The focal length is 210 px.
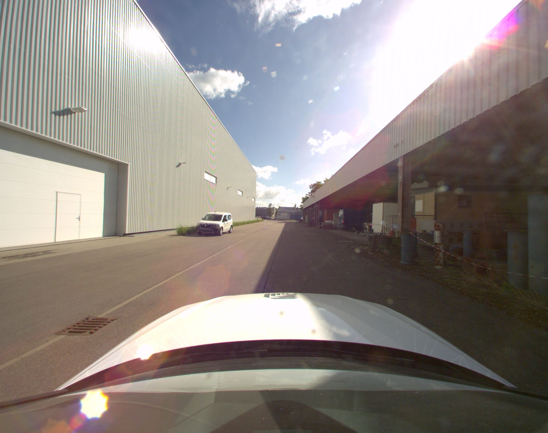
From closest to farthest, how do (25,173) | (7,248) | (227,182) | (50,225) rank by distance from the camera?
(7,248) < (25,173) < (50,225) < (227,182)

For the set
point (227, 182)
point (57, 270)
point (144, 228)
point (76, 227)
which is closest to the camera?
point (57, 270)

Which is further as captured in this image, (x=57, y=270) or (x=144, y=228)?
(x=144, y=228)

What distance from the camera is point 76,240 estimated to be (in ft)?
33.1

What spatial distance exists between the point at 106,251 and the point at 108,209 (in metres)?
5.56

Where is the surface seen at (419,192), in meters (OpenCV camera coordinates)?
(7.00, -1.11, 10.15)

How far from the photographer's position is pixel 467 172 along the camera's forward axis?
48.8 feet

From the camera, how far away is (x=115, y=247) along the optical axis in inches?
345

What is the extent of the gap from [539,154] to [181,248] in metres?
18.7

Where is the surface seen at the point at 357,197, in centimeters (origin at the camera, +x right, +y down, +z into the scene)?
(1383, -299, 3553)

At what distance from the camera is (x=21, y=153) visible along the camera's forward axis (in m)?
8.04

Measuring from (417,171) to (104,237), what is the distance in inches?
835

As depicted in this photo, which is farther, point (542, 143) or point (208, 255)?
point (542, 143)

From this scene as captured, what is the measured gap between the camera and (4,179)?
24.9 ft

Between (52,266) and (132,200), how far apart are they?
8.15 metres

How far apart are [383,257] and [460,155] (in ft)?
30.7

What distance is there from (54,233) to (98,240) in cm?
169

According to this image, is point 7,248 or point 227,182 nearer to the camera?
point 7,248

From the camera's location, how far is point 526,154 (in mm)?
10776

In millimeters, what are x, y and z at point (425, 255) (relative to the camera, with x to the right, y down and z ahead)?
(5400, 1431, 7491)

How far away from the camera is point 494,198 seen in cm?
886

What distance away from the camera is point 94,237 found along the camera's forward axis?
11.2 metres

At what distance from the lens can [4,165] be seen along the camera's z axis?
7.57 metres
